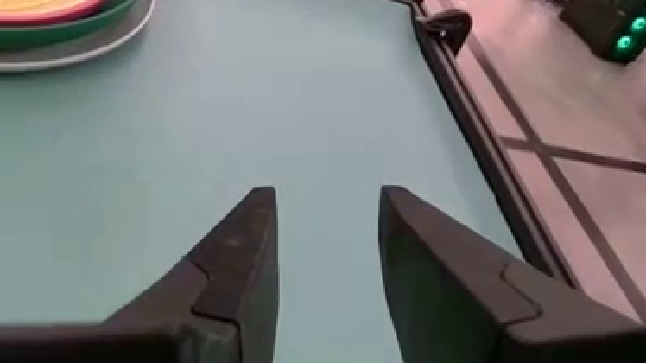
**Question:** Tell me the distance from the viewpoint to pixel (462, 178). A rough figure will do.
**Answer:** 47 cm

**Question:** Let me know the depth of pixel (14, 253). A rough figure will do.
**Answer:** 29 cm

**Question:** I'd like the distance from the camera to pixel (50, 109). A rough figure will do.
**Answer:** 37 cm

